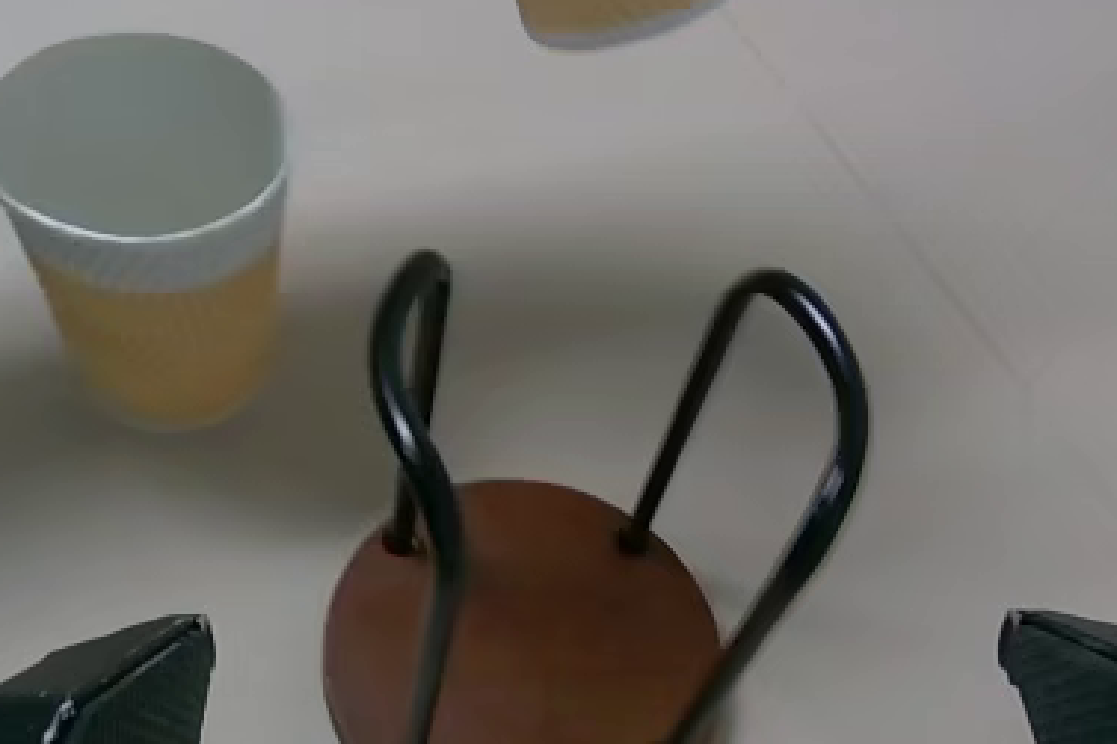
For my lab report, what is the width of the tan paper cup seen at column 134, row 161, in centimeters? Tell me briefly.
Best guess: 6.0 cm.
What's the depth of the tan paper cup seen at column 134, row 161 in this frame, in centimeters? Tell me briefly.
Estimated at 30.8 cm.
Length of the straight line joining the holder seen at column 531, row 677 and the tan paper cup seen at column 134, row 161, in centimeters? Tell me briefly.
About 17.1 cm apart.
